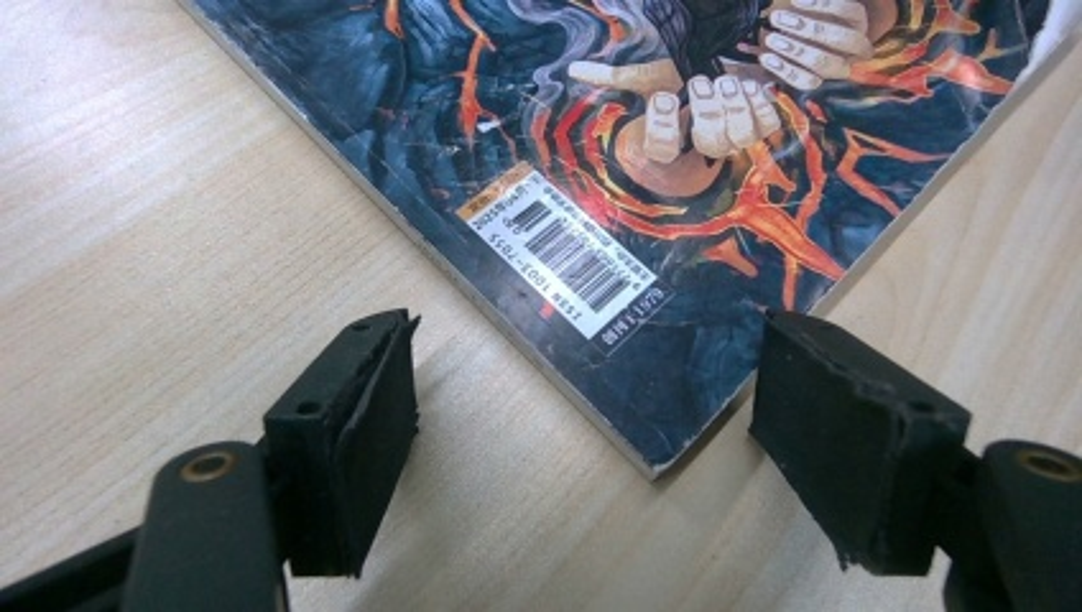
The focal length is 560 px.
From one end to the other, the barcode label is roughly 4.0 centimetres.
From where the picture was taken, the barcode label is about 11.9 centimetres away.
